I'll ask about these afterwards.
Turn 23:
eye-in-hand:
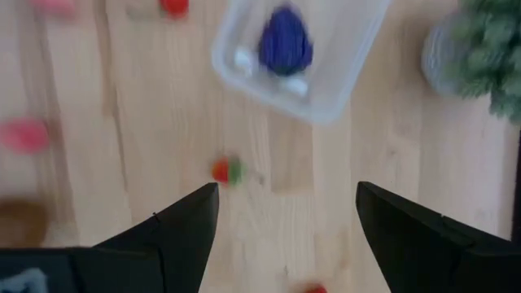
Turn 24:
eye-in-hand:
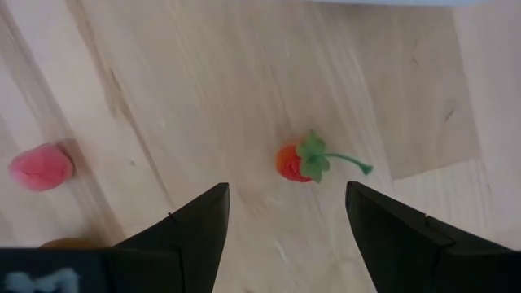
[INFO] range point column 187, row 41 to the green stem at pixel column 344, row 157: 11 cm.
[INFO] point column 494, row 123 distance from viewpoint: 14 cm.
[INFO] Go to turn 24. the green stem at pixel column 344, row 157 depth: 16 cm.
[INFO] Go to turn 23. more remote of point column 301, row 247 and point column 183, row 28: Point column 301, row 247.
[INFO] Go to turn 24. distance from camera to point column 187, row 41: 15 cm.
